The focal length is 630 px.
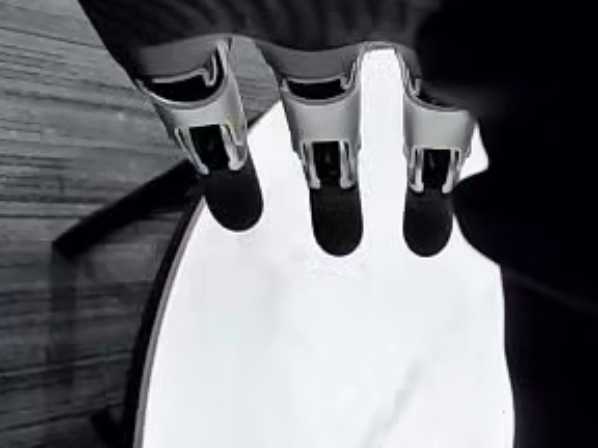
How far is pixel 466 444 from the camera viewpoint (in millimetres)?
448

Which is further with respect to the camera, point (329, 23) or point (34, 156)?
point (34, 156)

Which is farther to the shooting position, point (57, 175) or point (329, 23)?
point (57, 175)

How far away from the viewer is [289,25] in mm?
91

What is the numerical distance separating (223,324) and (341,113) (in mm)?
200

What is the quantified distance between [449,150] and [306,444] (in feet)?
0.819

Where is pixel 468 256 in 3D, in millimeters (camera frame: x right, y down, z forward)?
(134, 24, 497)

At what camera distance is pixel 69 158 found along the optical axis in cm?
76.4

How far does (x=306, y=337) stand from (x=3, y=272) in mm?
430

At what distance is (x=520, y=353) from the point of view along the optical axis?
66 mm

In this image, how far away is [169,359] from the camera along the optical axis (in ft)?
1.048

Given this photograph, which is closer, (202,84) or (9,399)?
(202,84)

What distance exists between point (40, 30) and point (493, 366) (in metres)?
0.591

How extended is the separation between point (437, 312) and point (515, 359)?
0.404 m

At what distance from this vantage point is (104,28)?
11.0 centimetres

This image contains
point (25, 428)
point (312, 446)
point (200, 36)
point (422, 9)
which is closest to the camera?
point (422, 9)

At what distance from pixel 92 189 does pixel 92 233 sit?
5.2cm

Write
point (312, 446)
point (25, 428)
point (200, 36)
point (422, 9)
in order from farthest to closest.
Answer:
point (25, 428)
point (312, 446)
point (200, 36)
point (422, 9)

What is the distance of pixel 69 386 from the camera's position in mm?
701

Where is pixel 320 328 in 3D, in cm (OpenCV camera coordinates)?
(1.2, 6.3, 38.4)

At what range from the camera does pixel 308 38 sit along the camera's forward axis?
9.3cm

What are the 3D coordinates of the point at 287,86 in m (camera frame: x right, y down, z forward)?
(-0.002, -0.031, 0.159)

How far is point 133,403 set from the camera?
313 mm
